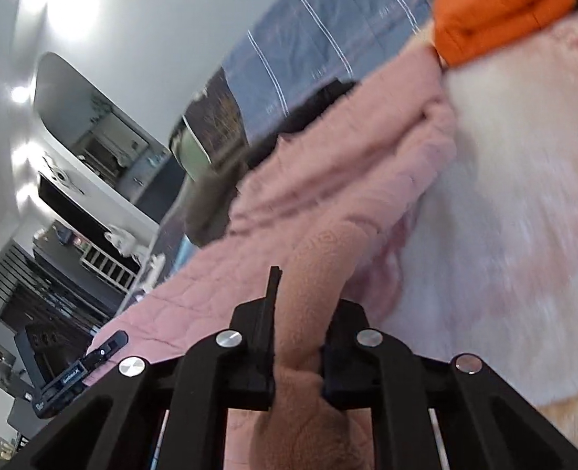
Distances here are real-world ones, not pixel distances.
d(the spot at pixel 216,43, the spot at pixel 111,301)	3.91 m
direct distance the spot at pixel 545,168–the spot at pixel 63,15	2.63 m
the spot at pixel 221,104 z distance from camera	1.49 m
